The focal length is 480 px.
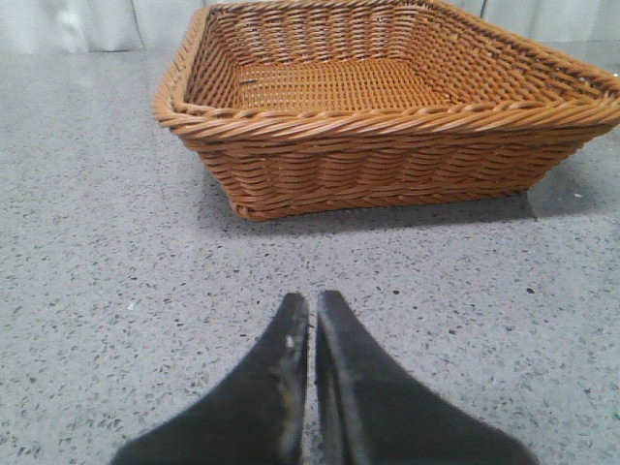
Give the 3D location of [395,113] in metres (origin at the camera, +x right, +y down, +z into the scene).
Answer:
(0.038, -0.044, 0.211)

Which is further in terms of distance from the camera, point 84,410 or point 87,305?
point 87,305

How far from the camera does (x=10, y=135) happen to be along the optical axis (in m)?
0.362

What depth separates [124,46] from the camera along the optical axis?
592mm

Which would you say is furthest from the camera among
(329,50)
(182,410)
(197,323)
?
(329,50)

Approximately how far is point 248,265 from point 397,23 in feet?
1.202

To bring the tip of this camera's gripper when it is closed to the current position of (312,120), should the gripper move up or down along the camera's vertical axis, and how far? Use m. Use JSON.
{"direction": "up", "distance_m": 0.073}

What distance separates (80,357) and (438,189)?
186 mm

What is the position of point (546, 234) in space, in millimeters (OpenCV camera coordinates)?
(123, 11, 251)

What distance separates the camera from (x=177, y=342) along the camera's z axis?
18.6cm

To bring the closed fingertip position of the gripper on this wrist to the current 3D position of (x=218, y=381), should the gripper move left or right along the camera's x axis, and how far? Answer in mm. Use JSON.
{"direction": "left", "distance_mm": 32}

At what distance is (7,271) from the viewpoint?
0.223m

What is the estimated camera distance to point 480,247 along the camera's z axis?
9.45 inches

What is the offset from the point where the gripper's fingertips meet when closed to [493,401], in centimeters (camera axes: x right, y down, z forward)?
(6.3, 3.1, 4.8)

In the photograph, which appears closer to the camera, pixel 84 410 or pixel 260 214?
pixel 84 410

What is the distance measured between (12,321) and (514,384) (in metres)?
0.196

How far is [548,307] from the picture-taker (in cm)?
20.4

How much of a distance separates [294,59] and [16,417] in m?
0.411

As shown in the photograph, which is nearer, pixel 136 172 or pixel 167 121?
pixel 167 121

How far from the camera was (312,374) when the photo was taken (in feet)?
0.242

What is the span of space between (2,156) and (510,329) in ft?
1.088

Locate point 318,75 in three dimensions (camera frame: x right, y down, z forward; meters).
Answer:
(0.007, -0.133, 0.463)

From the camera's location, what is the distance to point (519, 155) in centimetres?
24.0

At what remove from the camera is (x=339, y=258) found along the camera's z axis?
23.2cm

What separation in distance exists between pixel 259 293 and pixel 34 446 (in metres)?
0.095

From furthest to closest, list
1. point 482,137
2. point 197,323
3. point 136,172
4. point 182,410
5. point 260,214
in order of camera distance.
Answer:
point 136,172 → point 260,214 → point 482,137 → point 197,323 → point 182,410

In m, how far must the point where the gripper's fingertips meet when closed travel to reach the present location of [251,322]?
0.084
